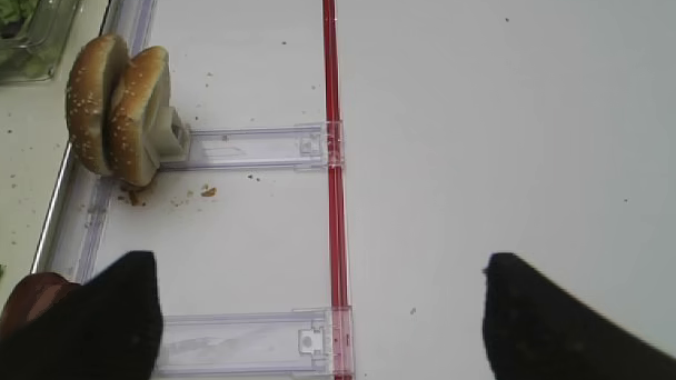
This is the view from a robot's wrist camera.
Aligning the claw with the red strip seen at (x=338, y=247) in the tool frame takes 11mm to the right and 119mm down.
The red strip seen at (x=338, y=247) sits 238mm from the gripper's fingertips.
